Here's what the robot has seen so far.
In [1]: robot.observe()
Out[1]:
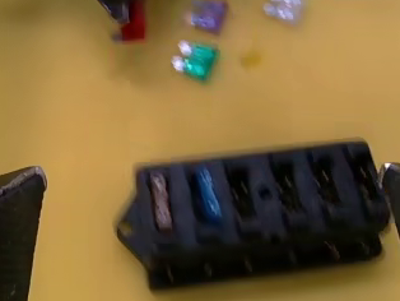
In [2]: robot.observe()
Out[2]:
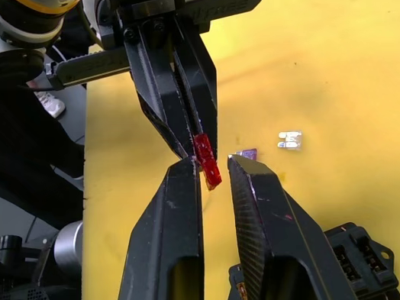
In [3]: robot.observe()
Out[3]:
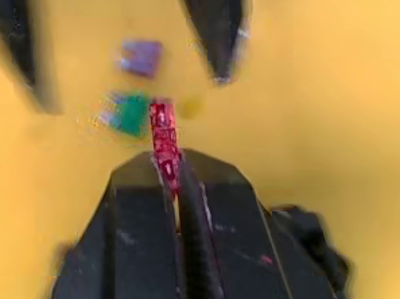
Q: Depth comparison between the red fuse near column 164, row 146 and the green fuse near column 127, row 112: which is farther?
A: It's the green fuse.
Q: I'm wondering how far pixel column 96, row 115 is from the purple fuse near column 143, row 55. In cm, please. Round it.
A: Roughly 4 centimetres.
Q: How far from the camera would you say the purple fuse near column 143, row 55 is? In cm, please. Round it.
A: About 24 centimetres.
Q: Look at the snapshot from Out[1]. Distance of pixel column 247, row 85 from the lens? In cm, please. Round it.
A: Pixel column 247, row 85 sits about 24 centimetres away.
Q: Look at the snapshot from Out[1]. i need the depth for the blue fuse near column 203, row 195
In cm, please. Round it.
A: About 18 centimetres.
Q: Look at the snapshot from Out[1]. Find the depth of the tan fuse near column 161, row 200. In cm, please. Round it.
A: That's 18 centimetres.
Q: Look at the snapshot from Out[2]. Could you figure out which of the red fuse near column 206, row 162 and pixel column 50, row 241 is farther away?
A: pixel column 50, row 241
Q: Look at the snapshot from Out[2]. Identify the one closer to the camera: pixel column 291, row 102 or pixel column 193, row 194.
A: Pixel column 193, row 194 is nearer.
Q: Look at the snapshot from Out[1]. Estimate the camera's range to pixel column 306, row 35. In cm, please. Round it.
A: 25 centimetres or so.
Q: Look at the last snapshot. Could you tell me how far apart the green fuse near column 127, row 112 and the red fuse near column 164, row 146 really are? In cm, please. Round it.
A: Around 13 centimetres.
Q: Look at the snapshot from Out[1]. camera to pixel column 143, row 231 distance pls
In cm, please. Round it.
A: 18 centimetres, roughly.
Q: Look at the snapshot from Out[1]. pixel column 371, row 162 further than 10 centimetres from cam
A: Yes.
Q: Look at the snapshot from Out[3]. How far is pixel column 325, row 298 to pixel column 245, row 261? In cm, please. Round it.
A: ~1 centimetre
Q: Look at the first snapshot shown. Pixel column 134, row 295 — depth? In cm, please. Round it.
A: That's 19 centimetres.
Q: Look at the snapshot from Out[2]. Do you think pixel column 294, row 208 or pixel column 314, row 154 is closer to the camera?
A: Pixel column 294, row 208, it seems.
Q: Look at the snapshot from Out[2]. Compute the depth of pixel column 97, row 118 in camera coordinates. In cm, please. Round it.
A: Looks like 35 centimetres.
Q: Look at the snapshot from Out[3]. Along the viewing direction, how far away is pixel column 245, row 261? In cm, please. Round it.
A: Approximately 7 centimetres.
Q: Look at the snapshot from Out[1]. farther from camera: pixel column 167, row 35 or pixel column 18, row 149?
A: Pixel column 167, row 35 is the farther one.
